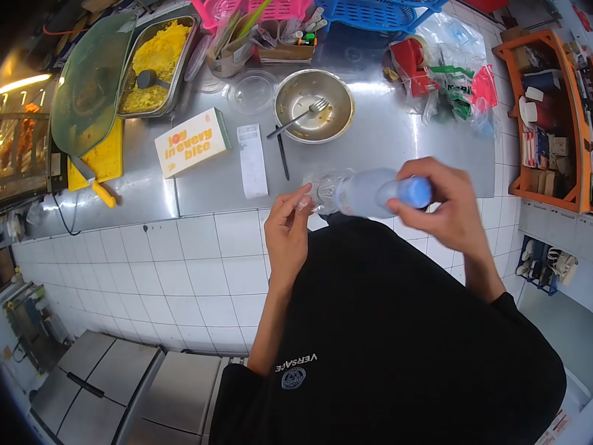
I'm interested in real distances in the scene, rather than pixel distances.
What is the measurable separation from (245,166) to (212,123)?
133mm

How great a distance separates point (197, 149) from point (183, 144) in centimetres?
4.1

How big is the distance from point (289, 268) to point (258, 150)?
32.3 centimetres

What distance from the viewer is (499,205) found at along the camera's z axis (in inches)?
56.71

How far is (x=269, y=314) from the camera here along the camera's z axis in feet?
1.135

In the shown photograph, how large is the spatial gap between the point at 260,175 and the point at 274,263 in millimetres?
269

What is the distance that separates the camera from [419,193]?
196mm

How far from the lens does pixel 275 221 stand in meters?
0.332

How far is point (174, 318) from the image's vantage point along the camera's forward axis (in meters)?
1.607

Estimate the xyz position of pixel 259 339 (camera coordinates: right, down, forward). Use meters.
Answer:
(-0.067, 0.202, 0.354)

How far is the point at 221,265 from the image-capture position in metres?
1.523

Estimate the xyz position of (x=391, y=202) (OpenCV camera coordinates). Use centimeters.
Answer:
(9.7, -2.2, 21.8)

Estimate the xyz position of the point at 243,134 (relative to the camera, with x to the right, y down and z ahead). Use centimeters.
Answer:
(-13.1, -21.3, 51.2)

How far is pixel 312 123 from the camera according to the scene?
51.8 cm

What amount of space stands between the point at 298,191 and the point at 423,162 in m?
0.200

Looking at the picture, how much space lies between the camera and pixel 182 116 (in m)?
0.531

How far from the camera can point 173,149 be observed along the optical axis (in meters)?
0.474
